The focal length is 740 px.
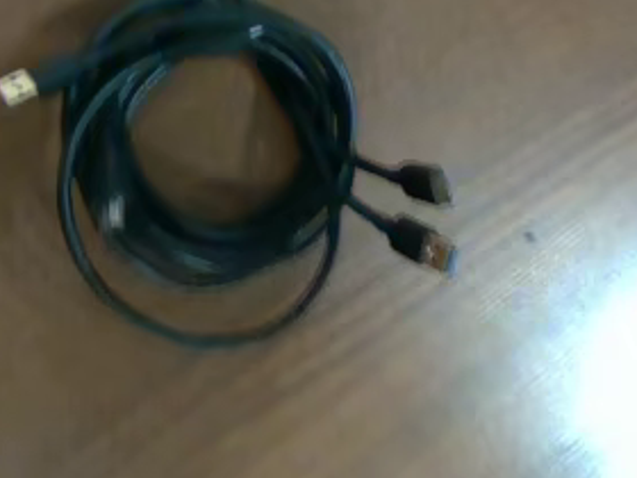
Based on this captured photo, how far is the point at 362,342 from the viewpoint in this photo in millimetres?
354

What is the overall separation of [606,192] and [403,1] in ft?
0.489

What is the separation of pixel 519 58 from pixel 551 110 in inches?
1.28

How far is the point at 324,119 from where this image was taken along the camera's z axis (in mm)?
338

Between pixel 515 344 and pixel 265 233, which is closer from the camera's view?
pixel 265 233

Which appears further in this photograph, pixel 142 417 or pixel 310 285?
pixel 310 285

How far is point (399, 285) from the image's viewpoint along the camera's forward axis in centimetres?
36.0

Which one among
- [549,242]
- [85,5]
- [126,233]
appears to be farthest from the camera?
[549,242]

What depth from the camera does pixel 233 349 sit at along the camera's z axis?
1.108 ft

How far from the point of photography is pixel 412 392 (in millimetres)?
359

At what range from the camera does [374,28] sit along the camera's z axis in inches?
14.43

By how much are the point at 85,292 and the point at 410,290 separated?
151 millimetres

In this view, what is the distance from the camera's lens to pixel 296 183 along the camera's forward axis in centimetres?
34.7

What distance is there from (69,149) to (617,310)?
0.286 meters

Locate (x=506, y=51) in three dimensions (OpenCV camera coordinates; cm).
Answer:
(9.9, -9.9, 38.5)

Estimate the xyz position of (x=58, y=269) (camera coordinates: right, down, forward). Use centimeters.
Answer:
(-11.2, 1.3, 32.1)

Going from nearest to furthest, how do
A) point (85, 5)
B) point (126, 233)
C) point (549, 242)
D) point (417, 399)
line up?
point (126, 233) → point (85, 5) → point (417, 399) → point (549, 242)

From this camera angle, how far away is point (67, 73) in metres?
0.297

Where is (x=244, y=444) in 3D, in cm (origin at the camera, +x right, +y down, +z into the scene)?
(-3.3, 9.3, 33.6)

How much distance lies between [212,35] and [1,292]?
14.2cm

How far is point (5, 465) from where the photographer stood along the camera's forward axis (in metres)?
0.310

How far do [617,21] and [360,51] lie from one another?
0.154 meters

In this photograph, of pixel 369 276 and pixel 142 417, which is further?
pixel 369 276
